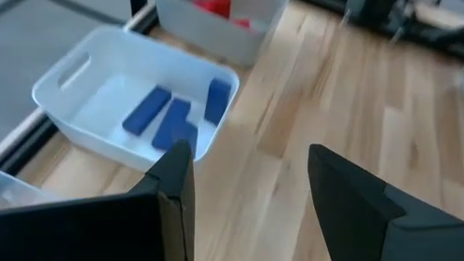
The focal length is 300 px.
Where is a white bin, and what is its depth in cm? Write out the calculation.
Location: (93, 87)
Endpoints: (109, 157), (153, 40)
Span in pixels = √((153 − 109)² + (157 − 40)²) = 125 px
Real span ≈ 15.3 cm
Distance from the camera = focal length × real span ÷ span in pixels = 300 × 15.3 ÷ 125 = 36.7 cm
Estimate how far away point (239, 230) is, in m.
0.34
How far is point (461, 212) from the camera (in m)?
0.41
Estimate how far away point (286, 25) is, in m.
0.59
